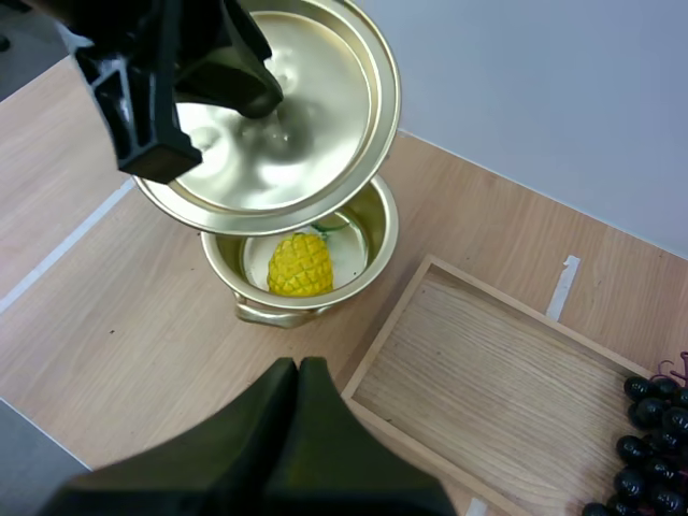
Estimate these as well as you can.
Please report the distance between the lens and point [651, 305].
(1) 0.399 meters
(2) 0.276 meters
(1)
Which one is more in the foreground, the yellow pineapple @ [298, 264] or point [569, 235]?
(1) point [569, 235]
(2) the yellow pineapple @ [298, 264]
(2)
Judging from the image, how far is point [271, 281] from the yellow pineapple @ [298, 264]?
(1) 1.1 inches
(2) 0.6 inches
(1)
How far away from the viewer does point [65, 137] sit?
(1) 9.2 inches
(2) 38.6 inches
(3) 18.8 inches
(3)
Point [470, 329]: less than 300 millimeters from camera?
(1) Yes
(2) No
(2)
